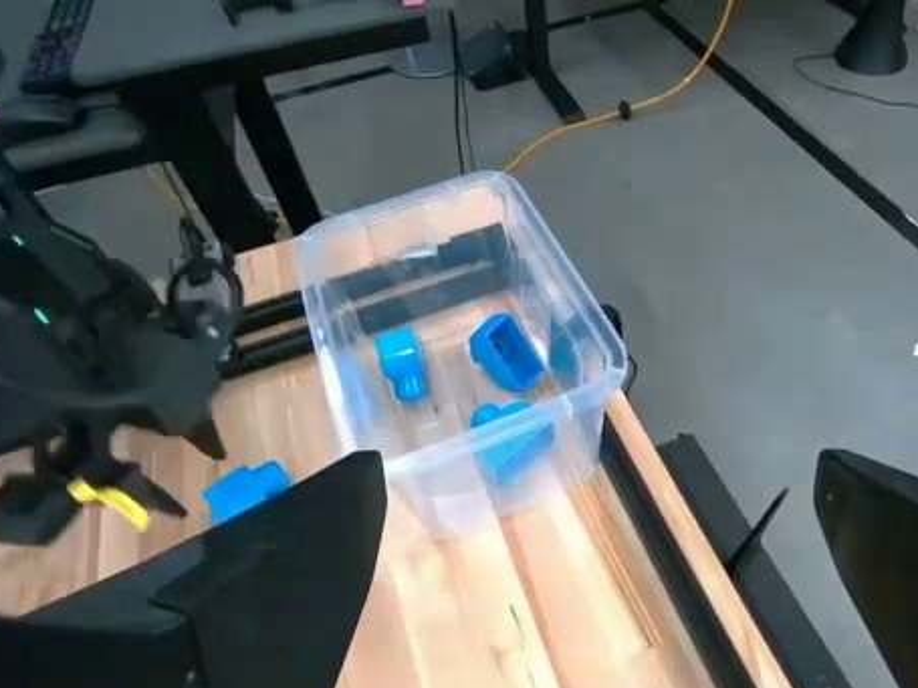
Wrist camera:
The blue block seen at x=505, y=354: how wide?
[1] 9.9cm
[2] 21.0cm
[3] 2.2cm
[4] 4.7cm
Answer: 4
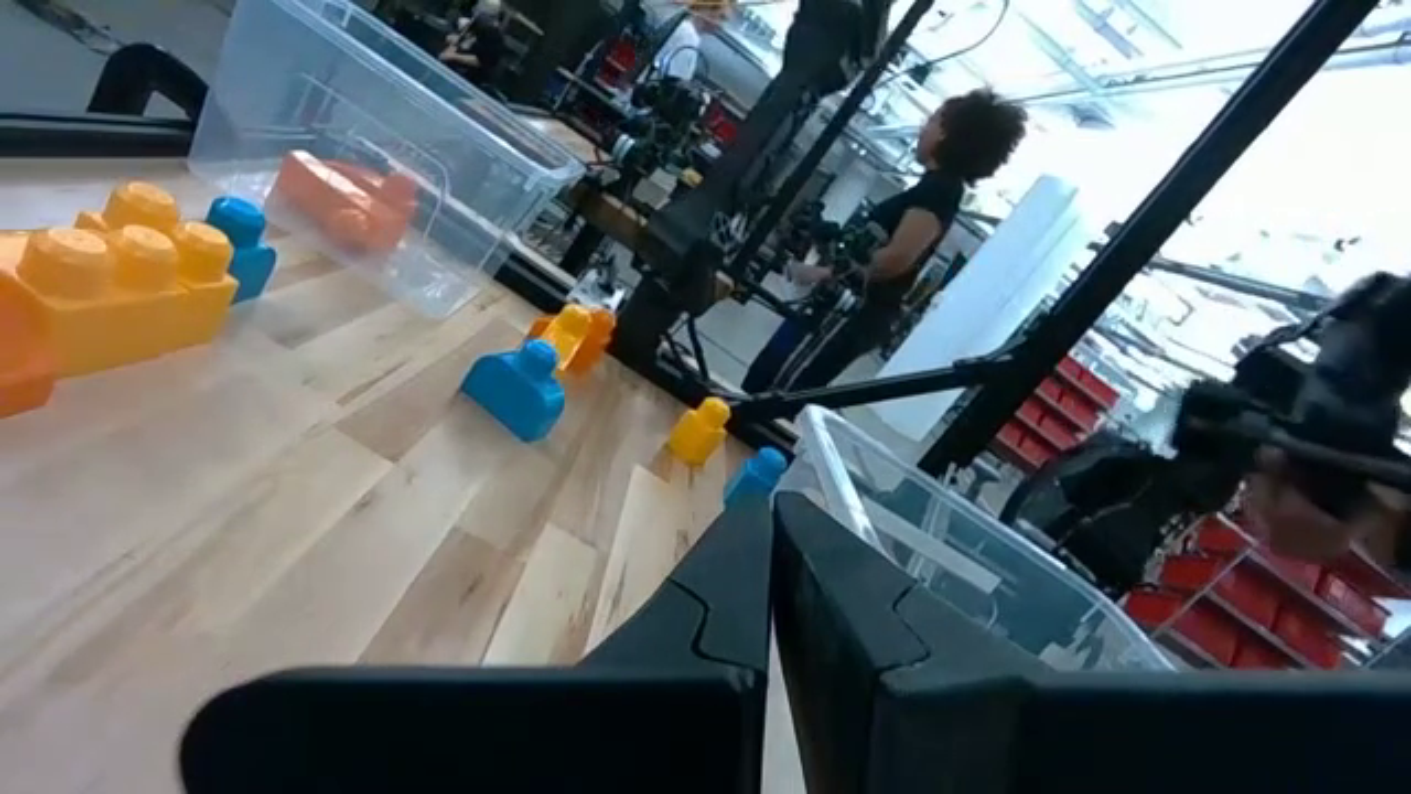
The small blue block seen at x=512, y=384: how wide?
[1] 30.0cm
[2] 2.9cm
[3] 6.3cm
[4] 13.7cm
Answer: 3
